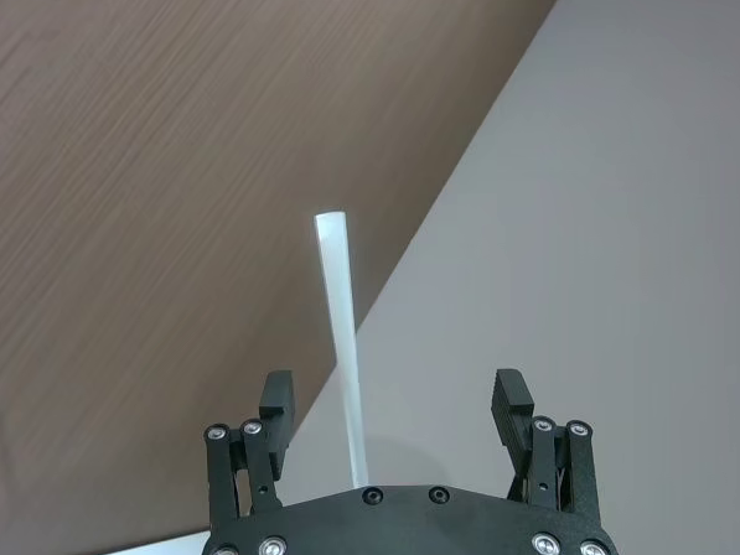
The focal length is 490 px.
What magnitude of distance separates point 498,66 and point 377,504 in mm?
879

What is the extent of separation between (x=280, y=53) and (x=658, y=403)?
26.57 inches

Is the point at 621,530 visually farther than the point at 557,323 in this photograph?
No

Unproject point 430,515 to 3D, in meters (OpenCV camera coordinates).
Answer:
(0.014, 0.057, 0.114)

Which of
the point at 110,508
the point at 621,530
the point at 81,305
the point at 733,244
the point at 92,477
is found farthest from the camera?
the point at 733,244

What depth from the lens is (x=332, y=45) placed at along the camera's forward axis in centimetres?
47.7

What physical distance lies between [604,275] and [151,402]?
0.67 meters

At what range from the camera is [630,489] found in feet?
2.19

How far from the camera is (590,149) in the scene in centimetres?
84.1

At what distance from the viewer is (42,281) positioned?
33.6cm

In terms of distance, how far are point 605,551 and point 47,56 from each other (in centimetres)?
34.8

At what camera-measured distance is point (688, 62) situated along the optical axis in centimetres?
83.5

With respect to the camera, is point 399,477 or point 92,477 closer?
point 92,477

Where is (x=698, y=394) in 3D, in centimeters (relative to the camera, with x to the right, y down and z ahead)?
(46.7, 16.6, 67.6)

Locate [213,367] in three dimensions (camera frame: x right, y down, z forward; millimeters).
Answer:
(-175, 101, 546)

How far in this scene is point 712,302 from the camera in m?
0.71

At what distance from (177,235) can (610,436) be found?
0.64 meters

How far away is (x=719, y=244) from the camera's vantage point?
2.397 feet

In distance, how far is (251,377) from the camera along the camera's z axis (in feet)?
2.05

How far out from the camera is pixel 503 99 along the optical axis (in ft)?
3.01

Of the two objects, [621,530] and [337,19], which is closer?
[337,19]

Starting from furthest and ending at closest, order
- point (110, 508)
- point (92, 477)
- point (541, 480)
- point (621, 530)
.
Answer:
point (621, 530) → point (110, 508) → point (92, 477) → point (541, 480)

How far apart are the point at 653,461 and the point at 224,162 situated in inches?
26.82
